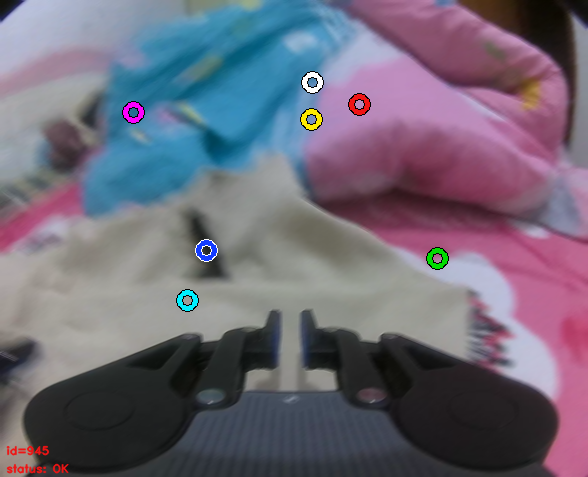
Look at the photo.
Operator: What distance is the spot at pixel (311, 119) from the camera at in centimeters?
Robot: 33.5
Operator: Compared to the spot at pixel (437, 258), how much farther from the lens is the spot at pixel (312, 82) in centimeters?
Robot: 7.9
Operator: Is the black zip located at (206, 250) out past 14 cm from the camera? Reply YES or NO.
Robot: YES.
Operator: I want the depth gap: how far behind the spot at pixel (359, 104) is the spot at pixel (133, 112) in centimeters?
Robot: 13.3
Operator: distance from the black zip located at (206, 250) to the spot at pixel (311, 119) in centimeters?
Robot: 22.1
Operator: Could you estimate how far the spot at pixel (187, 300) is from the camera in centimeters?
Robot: 21.2
